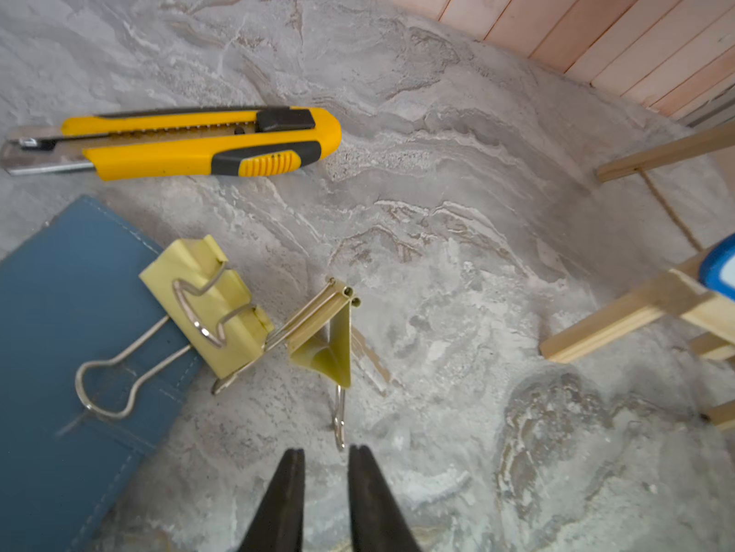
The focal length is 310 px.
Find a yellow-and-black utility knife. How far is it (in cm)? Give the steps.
Pixel: (207, 140)
Edges: (167, 109), (169, 175)
Size in pixels = √((169 - 167)² + (175 - 109)²) = 66 px
Actual size ≈ 3.0 cm
Distance from the camera = focal length × actual size / size in pixels = 310 × 3.0 / 66 = 14.1 cm
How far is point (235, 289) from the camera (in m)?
0.13
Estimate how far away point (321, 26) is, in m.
0.23
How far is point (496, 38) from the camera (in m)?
0.34
